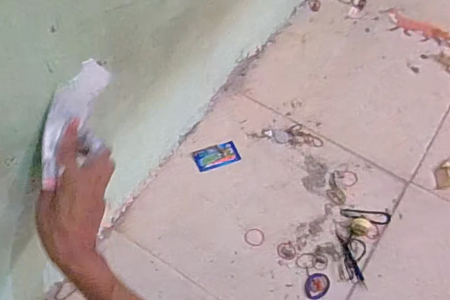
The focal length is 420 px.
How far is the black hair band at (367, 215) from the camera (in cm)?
74.3
